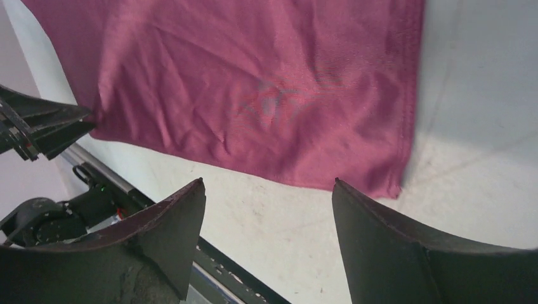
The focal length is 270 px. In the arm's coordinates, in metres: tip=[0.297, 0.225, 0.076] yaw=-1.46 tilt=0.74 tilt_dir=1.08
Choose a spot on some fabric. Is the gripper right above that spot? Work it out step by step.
Fabric: at (260, 88)
Going straight down, the gripper lands at: (323, 141)
Gap right in the image ~ -0.055 m
Gap up in the image ~ 0.029 m
Image right, in the arm's axes = (cos(yaw), sin(yaw)) = (cos(-1.46), sin(-1.46)) = (0.111, -0.994)
Image up, in the arm's axes = (-sin(yaw), cos(yaw)) = (0.994, 0.111)
Move = gap right * image right + gap up * image up = -0.055 * (0.111, -0.994) + 0.029 * (0.994, 0.111) = (0.023, 0.058) m
Goal = tip + move = (0.297, 0.225) + (0.023, 0.058) = (0.320, 0.283) m
Distance to move = sqrt(0.023**2 + 0.058**2) = 0.062 m
Lined up (within 0.02 m)? 0.062 >= 0.02, so no
